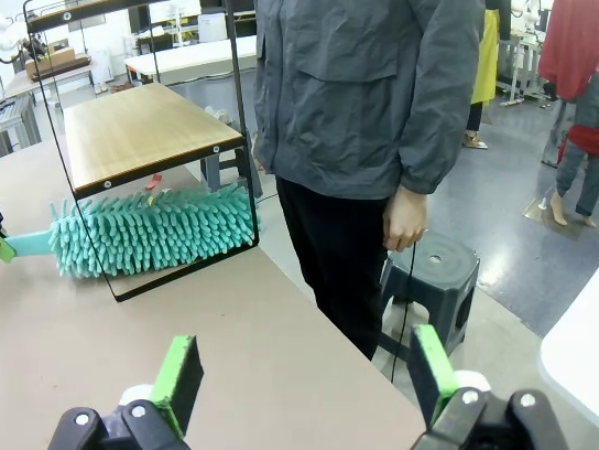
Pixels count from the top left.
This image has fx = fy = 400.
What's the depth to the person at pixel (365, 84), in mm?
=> 562 millimeters
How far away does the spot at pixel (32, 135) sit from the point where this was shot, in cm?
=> 212.3 centimeters
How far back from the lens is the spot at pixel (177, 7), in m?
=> 4.591 meters
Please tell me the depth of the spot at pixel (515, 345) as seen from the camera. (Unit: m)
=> 1.318 meters
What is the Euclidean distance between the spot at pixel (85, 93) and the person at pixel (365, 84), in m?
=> 5.088 meters
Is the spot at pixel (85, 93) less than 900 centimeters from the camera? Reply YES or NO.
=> YES
